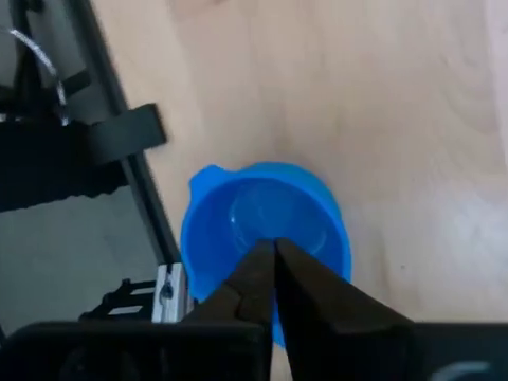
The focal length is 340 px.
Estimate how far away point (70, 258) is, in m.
1.293
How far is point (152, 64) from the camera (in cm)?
19.9
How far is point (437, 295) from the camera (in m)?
0.185
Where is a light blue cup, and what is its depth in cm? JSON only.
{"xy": [270, 201], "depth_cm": 19.9}
